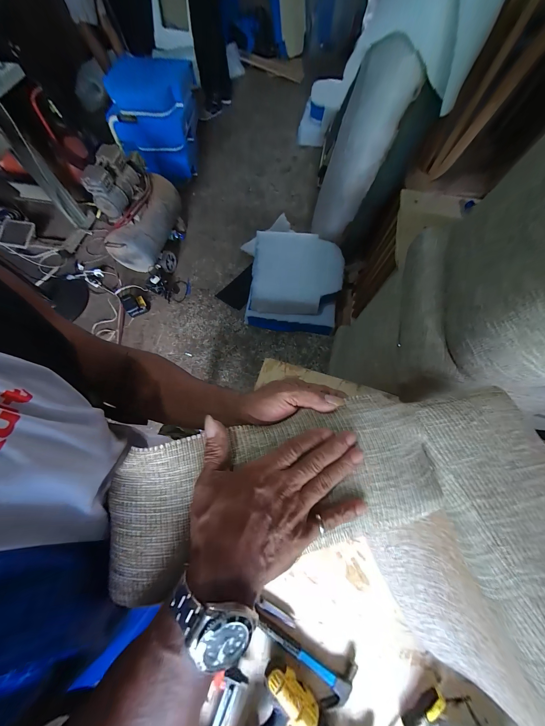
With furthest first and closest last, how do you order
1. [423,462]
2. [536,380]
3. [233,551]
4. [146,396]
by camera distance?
1. [536,380]
2. [146,396]
3. [423,462]
4. [233,551]

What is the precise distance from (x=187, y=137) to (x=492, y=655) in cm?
261.6

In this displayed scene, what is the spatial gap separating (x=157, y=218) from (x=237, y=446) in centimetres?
161.4

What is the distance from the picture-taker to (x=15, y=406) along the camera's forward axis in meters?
0.17

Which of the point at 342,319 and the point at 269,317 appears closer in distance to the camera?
the point at 269,317

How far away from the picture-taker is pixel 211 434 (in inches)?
9.25

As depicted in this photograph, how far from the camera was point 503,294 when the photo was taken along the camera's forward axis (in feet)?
1.37

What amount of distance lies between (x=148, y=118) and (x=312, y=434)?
6.973 feet

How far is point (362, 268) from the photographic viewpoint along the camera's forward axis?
141.7 cm

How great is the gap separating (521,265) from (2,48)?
222.2cm

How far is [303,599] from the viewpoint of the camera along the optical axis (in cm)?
59.1

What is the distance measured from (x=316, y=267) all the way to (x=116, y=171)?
3.720 feet

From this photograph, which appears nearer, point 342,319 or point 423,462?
point 423,462

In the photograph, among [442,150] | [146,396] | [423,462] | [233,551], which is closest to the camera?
[233,551]

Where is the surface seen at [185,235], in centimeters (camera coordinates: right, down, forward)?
(-62.4, -90.9, 165.4)

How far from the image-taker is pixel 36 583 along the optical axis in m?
0.17

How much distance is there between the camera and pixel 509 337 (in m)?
0.40

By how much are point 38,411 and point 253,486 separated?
184mm

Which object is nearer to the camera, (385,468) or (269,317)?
(385,468)

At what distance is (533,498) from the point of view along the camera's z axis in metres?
0.25

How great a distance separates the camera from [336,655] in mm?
547

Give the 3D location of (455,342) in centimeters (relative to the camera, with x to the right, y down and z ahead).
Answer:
(40.7, -4.5, 51.5)

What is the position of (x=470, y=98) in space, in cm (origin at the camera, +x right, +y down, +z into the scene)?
(65.3, -87.4, 76.3)
